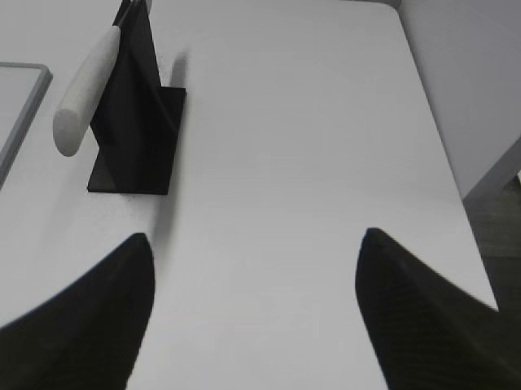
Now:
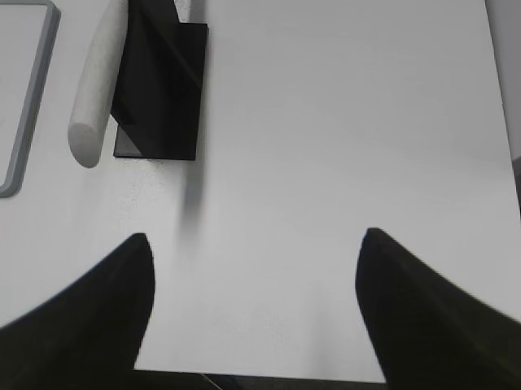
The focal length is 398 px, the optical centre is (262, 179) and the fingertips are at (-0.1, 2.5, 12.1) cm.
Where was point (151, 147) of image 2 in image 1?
[125, 179]
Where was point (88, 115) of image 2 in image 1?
[75, 104]
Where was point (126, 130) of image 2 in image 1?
[105, 154]
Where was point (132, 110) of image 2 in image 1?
[115, 131]
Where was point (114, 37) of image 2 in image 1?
[105, 58]
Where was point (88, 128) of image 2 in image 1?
[73, 114]
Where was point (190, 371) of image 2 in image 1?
out of view
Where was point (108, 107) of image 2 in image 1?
[94, 106]
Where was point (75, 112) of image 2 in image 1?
[63, 101]
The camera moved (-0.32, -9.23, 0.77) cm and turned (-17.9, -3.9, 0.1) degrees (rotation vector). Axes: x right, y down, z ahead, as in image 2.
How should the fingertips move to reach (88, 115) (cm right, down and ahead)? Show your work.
Match in image 1: (75, 104)
Lens distortion: small
With the camera's turn undone = (75, 104) rotated by (17.9, 3.9, -0.1) degrees = (88, -33)
Parallax in y = -33 - 115 = -148 px
Pixels from centre = -33 - 179 = -212 px
Depth = (focal length · move down - pixels from centre · move ahead) / parallax = (398 · (-9.23) - (-212) · 0.77) / (-148) = (-3673.54 - (-163.24)) / (-148) = -3510.3 / (-148) = 23.7 cm
Right of the camera ≈ -10.2 cm
Down from the camera ≈ -3.8 cm
From the fingertips = (right, down, depth) - fingertips = (-10.2, -3.8, 23.7) - (-0.1, 2.5, 12.1) = (-10.1, -6.3, 11.6) cm
Would the fingertips close on that exact spot? no
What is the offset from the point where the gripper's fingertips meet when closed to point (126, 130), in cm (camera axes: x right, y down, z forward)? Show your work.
Match in image 1: (105, 154)
Lens distortion: small
With the camera's turn undone = (105, 154) rotated by (17.9, 3.9, -0.1) degrees = (126, 25)
Parallax in y = 25 - 130 = -105 px
Pixels from centre = 25 - 179 = -154 px
Depth = (focal length · move down - pixels from centre · move ahead) / parallax = (398 · (-9.23) - (-154) · 0.77) / (-105) = (-3673.54 - (-118.58)) / (-105) = -3554.96 / (-105) = 33.9 cm
Right of the camera ≈ -11.4 cm
Down from the camera ≈ -4.2 cm
From the fingertips = (right, down, depth) - fingertips = (-11.4, -4.2, 33.9) - (-0.1, 2.5, 12.1) = (-11.3, -6.7, 21.8) cm
Would the fingertips close on that exact spot? no
